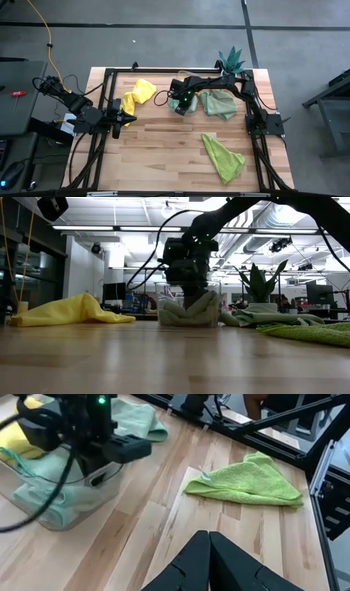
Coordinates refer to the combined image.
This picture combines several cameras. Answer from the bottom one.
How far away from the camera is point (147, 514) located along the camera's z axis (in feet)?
1.500

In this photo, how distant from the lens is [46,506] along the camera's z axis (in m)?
0.358

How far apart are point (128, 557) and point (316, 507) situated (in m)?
0.483

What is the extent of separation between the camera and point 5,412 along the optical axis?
0.524 metres

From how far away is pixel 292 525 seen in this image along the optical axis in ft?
1.817

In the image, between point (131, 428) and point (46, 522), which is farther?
point (131, 428)

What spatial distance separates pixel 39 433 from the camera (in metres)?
0.346

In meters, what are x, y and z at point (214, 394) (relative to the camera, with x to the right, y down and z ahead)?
(0.106, -0.260, 0.712)

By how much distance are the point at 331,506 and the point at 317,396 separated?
1398 millimetres

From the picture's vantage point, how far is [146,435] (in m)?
0.601

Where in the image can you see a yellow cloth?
[4,433]

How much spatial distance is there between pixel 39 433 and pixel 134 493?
0.184 meters

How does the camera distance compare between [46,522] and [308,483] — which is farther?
[308,483]

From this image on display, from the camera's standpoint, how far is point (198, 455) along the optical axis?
634mm

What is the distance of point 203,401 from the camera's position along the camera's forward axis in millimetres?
715

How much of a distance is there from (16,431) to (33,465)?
7.1cm

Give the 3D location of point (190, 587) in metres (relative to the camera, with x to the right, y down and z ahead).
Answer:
(0.004, 0.022, 0.061)

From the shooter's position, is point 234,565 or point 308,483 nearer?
point 234,565
